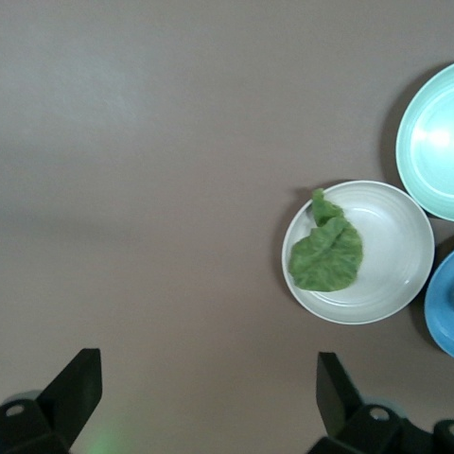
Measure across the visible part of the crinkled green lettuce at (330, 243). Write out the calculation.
True size ≈ 11.6 cm
Edges: (313, 291), (343, 211)
Apparent size = √((343 − 313)² + (291 − 211)²) = 85 px
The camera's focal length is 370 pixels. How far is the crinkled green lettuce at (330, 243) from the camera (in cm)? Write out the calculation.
Depth = focal length × true size / apparent size = 370 × 11.6 / 85 = 50.5 cm
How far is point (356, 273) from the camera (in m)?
0.499
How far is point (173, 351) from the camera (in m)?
0.553
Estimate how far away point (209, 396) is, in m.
0.570
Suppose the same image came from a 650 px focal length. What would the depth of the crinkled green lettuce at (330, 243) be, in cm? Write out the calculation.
Depth = focal length × true size / apparent size = 650 × 11.6 / 85 = 88.7 cm
